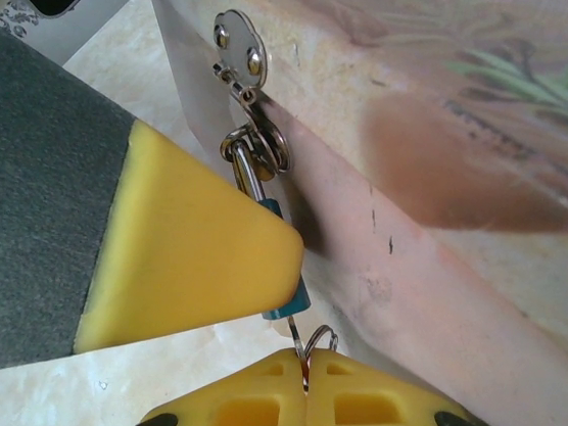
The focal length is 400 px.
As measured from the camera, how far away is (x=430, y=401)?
6.5 centimetres

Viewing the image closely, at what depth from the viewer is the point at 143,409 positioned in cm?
21.3

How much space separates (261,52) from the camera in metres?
0.08

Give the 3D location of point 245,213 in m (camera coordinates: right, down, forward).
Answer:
(-0.007, 0.000, 0.072)

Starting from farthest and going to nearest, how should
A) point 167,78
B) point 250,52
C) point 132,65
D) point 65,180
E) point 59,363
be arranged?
1. point 132,65
2. point 167,78
3. point 59,363
4. point 250,52
5. point 65,180

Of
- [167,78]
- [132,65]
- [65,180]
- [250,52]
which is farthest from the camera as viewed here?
[132,65]

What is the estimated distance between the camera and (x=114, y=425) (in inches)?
8.48

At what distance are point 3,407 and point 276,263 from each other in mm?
278

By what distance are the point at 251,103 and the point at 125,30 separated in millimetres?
505

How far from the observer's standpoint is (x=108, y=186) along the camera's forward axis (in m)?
0.06

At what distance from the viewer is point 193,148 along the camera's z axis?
0.31 meters

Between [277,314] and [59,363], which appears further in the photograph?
[59,363]

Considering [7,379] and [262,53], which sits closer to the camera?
[262,53]

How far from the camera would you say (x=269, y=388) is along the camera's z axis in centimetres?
7.2

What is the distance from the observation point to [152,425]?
0.06 metres

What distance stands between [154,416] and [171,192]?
0.117 ft

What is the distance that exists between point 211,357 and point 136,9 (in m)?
0.49

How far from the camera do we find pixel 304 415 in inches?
2.49

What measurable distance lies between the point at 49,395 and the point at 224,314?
0.24 metres

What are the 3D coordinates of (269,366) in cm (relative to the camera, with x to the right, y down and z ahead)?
(-0.3, 3.1, 8.1)

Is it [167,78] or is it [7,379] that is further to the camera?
[167,78]

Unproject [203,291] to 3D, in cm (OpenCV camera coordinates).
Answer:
(-1.3, 1.3, 6.8)

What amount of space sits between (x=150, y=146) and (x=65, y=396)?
242 mm
